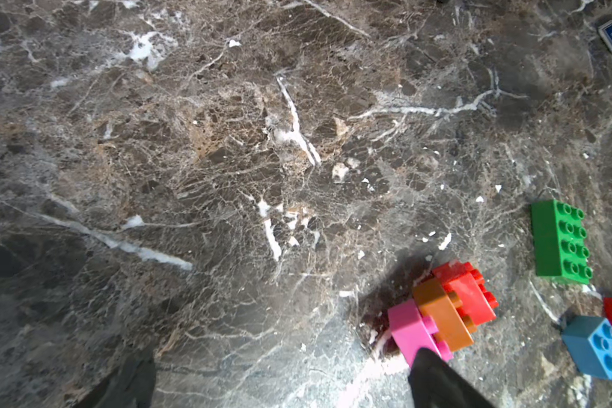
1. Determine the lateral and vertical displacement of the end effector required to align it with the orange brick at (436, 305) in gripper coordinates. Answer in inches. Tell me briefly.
Move 4 in to the right and 2 in down.
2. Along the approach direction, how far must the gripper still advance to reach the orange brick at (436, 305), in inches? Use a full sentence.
The along-axis distance from the fingertips to the orange brick at (436, 305) works out to 3 in.
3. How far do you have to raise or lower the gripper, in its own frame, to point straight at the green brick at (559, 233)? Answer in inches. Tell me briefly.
Move 2 in down.
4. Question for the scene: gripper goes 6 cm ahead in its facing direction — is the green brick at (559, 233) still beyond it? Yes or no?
Yes.
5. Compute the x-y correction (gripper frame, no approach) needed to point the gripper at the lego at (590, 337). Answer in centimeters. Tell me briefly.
Shift 25 cm to the right and 11 cm down.
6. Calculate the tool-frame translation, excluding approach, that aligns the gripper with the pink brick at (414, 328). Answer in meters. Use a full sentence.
It's 0.08 m to the right and 0.05 m down in the gripper's frame.
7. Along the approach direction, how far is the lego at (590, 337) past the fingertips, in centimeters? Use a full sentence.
In the gripper's forward direction, the gap from the tips to the lego at (590, 337) measures 9 cm.
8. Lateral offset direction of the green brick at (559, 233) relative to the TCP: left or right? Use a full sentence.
For alignment with the green brick at (559, 233), the direction of travel is right.
